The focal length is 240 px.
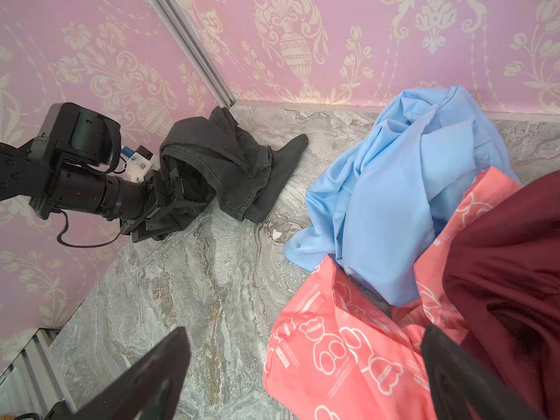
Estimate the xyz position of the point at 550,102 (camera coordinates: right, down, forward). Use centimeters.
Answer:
(43.2, -16.1, 33.1)

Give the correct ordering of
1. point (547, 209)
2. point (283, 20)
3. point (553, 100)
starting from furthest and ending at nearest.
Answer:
1. point (283, 20)
2. point (553, 100)
3. point (547, 209)

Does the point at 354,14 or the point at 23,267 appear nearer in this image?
the point at 354,14

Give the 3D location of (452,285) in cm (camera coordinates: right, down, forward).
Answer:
(15.2, 6.2, 19.4)

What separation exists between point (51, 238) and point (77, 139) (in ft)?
1.206

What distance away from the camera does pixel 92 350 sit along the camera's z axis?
494 mm

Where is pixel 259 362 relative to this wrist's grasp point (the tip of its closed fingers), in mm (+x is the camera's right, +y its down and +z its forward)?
(-36, 155, 252)

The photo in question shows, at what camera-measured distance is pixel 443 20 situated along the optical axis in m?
0.330

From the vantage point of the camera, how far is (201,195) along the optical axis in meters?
0.481

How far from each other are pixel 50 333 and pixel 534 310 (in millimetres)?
856

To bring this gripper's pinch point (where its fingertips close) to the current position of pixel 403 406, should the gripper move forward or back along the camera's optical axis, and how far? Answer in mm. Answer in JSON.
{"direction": "forward", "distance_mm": 105}

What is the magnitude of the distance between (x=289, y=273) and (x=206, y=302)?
161 millimetres

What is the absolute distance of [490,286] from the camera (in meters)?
0.170

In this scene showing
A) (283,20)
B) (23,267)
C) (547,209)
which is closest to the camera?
(547,209)

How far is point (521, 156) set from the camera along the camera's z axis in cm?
32.1

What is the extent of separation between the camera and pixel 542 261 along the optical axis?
6.41 inches

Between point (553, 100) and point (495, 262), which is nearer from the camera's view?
point (495, 262)

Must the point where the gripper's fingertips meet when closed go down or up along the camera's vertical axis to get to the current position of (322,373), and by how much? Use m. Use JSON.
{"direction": "down", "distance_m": 0.115}

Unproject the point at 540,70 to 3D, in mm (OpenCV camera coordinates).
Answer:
(388, -195, 309)

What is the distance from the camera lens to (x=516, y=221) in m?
0.179

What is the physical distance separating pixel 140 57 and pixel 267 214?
0.493 m

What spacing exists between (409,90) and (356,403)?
0.434 meters

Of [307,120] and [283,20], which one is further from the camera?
[307,120]

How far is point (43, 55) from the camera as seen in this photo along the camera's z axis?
0.490 m

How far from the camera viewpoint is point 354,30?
415 millimetres

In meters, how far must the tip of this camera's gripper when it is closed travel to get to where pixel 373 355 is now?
0.182

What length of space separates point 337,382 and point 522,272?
0.190 m
